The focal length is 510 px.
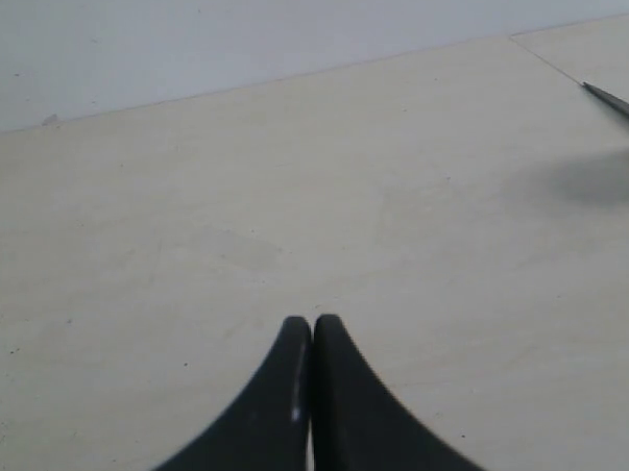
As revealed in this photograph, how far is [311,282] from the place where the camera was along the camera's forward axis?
367 millimetres

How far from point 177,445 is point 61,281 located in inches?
7.46

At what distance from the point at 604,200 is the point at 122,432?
368 millimetres

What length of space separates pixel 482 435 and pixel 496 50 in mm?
518

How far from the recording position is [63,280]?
0.409 m

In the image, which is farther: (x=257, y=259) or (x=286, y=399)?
(x=257, y=259)

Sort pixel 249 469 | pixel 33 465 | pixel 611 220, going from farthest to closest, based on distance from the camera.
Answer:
pixel 611 220, pixel 33 465, pixel 249 469

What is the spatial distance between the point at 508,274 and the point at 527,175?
121mm

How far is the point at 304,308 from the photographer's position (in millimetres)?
349

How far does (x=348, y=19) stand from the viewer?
621 millimetres

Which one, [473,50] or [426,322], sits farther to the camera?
[473,50]

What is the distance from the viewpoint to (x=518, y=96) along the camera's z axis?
1.768 ft

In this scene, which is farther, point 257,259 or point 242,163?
point 242,163

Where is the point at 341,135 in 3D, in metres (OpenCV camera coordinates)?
(0.028, -0.103, 0.526)

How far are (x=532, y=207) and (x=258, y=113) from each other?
329 mm

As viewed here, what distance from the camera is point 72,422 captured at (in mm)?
308

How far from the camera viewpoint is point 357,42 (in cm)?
64.1

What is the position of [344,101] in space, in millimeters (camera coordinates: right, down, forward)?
(35, -155, 587)

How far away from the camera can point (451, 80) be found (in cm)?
59.0

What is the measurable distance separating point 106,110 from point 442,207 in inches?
17.92

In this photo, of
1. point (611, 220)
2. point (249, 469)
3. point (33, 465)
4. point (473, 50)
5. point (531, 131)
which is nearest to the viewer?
point (249, 469)

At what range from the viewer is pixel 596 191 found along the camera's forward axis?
403 mm

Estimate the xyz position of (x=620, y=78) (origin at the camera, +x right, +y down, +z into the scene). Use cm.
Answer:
(32.0, -16.5, 53.7)
